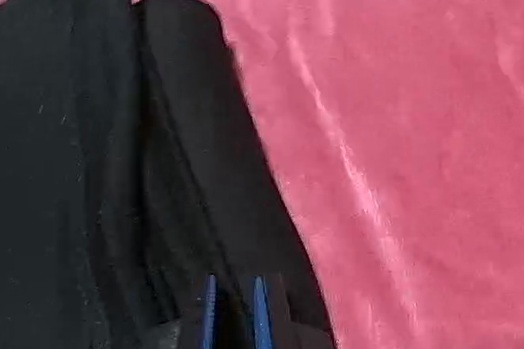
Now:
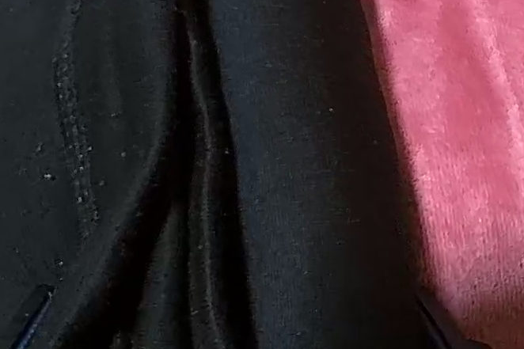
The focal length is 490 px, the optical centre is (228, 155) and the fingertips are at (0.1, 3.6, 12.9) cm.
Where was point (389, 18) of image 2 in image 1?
[243, 57]
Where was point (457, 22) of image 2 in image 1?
[284, 57]
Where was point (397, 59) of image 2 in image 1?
[249, 78]
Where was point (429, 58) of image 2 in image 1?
[268, 78]
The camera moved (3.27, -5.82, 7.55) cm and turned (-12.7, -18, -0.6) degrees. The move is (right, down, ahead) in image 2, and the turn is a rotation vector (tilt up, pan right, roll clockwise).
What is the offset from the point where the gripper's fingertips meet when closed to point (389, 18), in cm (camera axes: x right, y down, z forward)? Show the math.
In image 1: (243, 57)
Lens distortion: significant, but it mostly cancels in the depth
With the camera's turn undone = (243, 57) rotated by (12.7, 18, 0.6) degrees = (414, -74)
Disparity in y = -74 − 18 = -92 px
Pixels from centre = -74 − 155 = -229 px
Depth = (focal length × move down − pixels from centre × move ahead) ÷ disparity = (490 × (-5.82) − (-229) × 7.55) ÷ (-92) = (-2851.8 − (-1728.95)) ÷ (-92) = -1122.85 ÷ (-92) = 12.2 cm
Right of the camera ≈ 4.3 cm
Down from the camera ≈ -3.7 cm
From the fingertips = (right, down, depth) − fingertips = (4.3, -3.7, 12.2) − (0.1, 3.6, 12.9) = (4.2, -7.3, -0.7) cm
Between the fingers? no
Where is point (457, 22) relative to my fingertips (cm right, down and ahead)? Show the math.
In image 1: (284, 57)
Lens distortion: too large to triangulate
Estimated depth ≈ 11.1 cm
Right of the camera ≈ 5.8 cm
Down from the camera ≈ -3.4 cm
From the fingertips = (right, down, depth) − fingertips = (5.8, -3.4, 11.1) − (0.1, 3.6, 12.9) = (5.7, -7.0, -1.8) cm
Between the fingers? no
